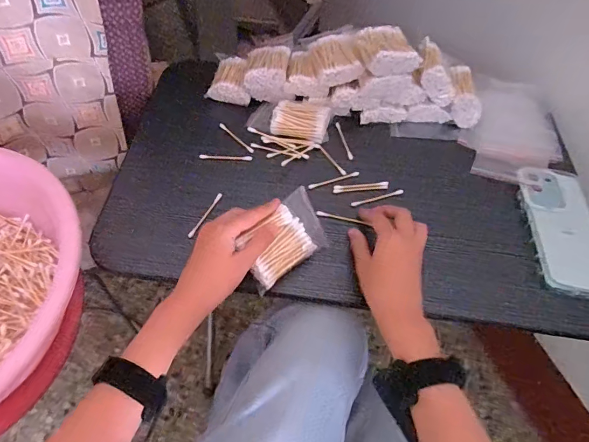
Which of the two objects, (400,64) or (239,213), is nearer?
(239,213)

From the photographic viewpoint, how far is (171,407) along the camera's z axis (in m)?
0.779

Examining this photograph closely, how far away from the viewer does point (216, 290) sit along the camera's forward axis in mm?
371

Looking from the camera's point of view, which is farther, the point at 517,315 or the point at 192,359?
the point at 192,359

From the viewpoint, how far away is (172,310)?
0.351 meters

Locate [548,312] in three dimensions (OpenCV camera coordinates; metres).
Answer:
(0.264, 0.096, 0.460)

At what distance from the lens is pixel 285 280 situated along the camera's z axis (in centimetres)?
44.1

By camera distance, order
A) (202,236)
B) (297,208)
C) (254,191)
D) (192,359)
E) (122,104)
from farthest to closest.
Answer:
(192,359) → (122,104) → (254,191) → (297,208) → (202,236)

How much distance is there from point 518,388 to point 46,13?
0.967 m

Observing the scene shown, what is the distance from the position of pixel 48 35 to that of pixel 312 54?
336mm

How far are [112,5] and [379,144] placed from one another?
384mm

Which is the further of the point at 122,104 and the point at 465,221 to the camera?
the point at 122,104

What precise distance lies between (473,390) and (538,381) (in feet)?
0.388

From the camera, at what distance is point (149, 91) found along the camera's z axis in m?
0.589

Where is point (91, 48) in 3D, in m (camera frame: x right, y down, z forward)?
(-0.255, -0.217, 0.474)

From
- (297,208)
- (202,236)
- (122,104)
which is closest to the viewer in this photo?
(202,236)

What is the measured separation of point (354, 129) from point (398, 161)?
0.255 ft

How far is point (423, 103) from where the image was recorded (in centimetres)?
57.2

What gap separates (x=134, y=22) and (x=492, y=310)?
0.548 metres

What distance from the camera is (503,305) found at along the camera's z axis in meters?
0.464

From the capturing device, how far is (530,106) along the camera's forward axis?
0.615 m

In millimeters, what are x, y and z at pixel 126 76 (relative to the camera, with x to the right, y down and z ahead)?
(-237, -203, 536)

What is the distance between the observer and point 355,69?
53.0 centimetres
